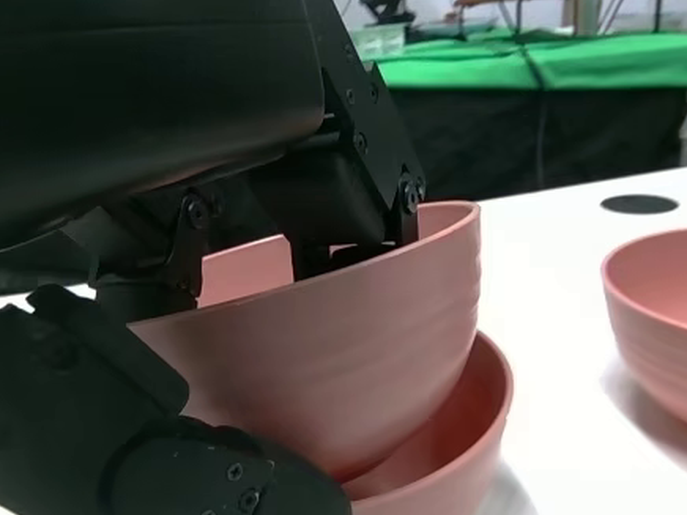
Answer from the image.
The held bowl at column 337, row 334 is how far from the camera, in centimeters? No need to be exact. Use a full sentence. Measured from the camera, the held bowl at column 337, row 334 is 12cm away.
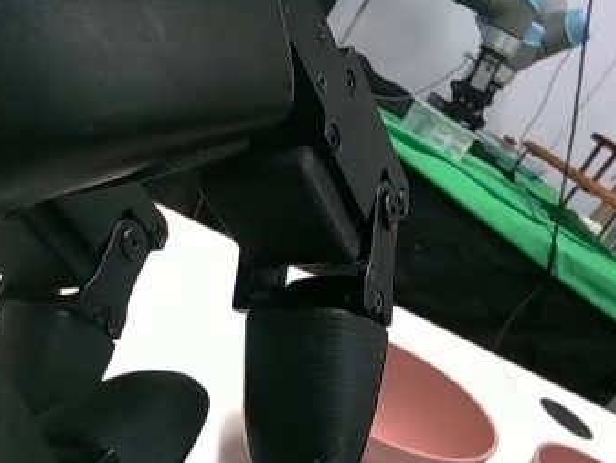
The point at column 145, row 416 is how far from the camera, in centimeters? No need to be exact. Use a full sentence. Measured from the camera, the point at column 145, row 416 is 12cm away.
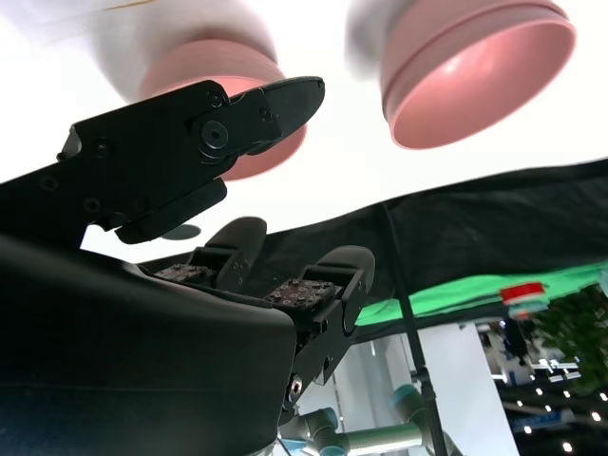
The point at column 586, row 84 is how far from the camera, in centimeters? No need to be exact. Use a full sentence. Measured from the camera, the point at column 586, row 84 is 39cm away.
